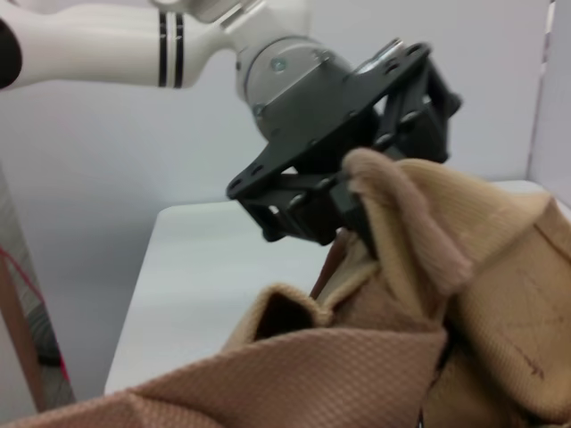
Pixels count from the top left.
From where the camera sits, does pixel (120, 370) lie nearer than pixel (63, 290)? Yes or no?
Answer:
yes
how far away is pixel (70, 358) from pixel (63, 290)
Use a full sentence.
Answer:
The direct distance between pixel (63, 290) and pixel (70, 358) works out to 143 mm.
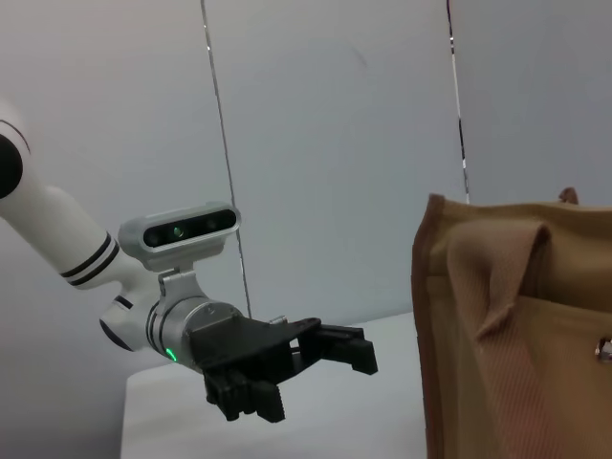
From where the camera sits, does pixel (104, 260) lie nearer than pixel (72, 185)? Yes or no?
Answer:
yes
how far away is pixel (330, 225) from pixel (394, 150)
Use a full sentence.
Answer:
The direct distance between pixel (394, 150) and pixel (330, 225) works out to 165 mm.
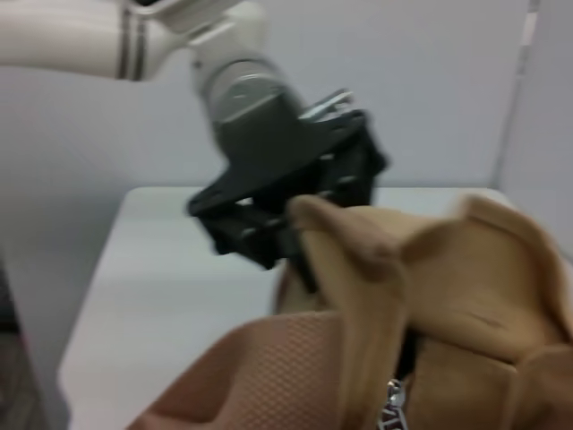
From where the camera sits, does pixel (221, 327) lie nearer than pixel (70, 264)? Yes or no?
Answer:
yes
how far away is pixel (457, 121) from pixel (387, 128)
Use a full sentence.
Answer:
The direct distance between pixel (387, 128) and pixel (457, 121) works out to 111 mm.
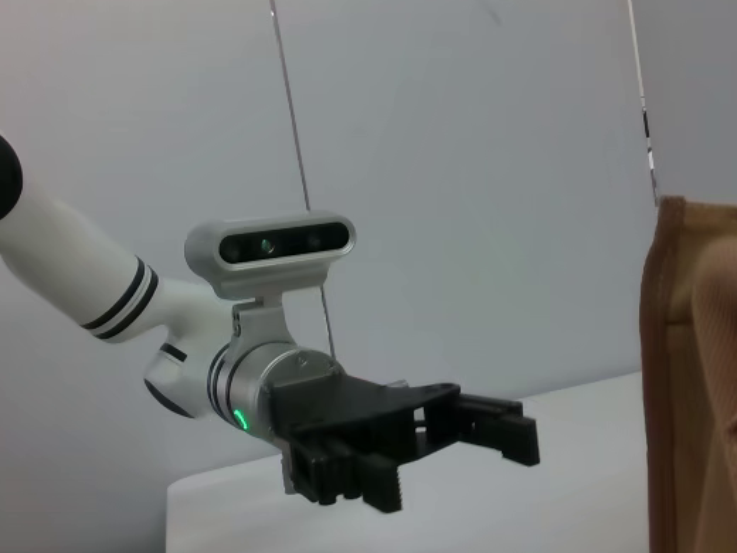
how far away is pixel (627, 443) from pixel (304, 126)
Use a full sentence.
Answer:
The direct distance between pixel (304, 126) and pixel (627, 443) works out to 442 mm.
